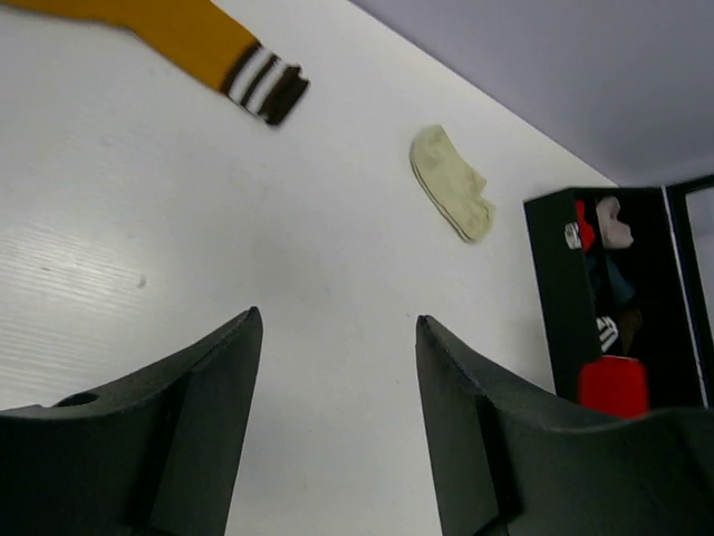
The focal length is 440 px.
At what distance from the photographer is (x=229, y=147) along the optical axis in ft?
1.381

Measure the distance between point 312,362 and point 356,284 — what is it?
0.312ft

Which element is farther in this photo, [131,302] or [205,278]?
[205,278]

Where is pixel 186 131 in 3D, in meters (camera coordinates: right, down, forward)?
(-0.156, -0.130, 0.403)

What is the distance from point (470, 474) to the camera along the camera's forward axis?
8.0 cm

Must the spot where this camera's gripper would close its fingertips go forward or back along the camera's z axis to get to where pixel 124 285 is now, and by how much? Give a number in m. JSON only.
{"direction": "forward", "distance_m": 0.213}

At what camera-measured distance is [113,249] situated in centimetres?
36.1

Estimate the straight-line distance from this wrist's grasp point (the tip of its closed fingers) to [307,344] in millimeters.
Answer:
295

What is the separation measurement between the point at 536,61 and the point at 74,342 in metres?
0.580

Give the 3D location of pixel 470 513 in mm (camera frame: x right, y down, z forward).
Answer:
(21, 45, 80)

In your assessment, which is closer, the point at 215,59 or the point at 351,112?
the point at 215,59

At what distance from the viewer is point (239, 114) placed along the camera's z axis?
430 millimetres

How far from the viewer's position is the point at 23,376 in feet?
1.054

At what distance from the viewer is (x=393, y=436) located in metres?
0.471

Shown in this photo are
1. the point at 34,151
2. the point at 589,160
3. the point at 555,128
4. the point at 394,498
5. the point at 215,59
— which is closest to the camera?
the point at 34,151

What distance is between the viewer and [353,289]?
46.9 centimetres

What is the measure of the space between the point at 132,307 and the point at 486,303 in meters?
0.409

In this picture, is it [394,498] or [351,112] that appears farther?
[351,112]

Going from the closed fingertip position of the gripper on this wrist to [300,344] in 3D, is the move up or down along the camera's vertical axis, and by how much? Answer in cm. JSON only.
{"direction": "down", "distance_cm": 5.5}

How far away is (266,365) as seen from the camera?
0.412 m

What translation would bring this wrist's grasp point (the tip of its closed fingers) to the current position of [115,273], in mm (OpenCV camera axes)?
(-193, -16, 211)

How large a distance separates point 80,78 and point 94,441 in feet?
1.349

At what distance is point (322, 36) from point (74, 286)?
0.364 m

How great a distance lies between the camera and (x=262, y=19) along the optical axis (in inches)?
17.93

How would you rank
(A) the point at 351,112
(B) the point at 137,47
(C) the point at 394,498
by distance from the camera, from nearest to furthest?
1. (B) the point at 137,47
2. (C) the point at 394,498
3. (A) the point at 351,112

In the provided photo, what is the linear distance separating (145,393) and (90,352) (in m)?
0.319

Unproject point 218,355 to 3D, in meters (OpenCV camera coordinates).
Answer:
(-0.032, 0.020, 0.103)
